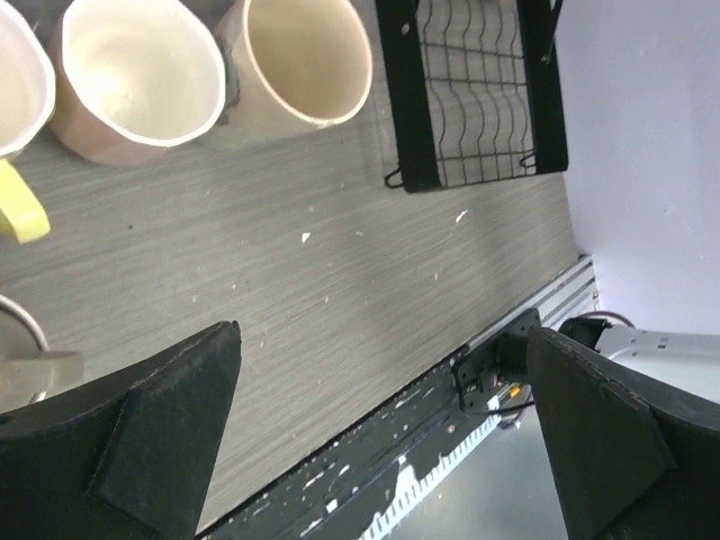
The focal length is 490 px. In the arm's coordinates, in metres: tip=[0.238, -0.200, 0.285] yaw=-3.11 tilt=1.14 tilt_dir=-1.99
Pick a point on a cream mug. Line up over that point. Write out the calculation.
Cream mug: at (133, 50)
Going straight down, the gripper lands at: (124, 319)
Gap right in the picture ≈ -0.023 m
Gap up in the picture ≈ 0.159 m
Picture right, in the arm's axes = (cos(yaw), sin(yaw)) = (cos(-3.11), sin(-3.11)) = (-1.000, -0.032)
Picture up, in the arm's axes = (-sin(yaw), cos(yaw)) = (0.032, -1.000)
Move = gap right × picture right + gap up × picture up = -0.023 × (-1.000, -0.032) + 0.159 × (0.032, -1.000) = (0.028, -0.158) m
Target = tip + move = (0.238, -0.200) + (0.028, -0.158) = (0.266, -0.358) m
Distance to move = √(0.028² + (-0.158)²) = 0.160 m
Lined up before moving (within 0.02 m)? 0.160 ≥ 0.02, so no
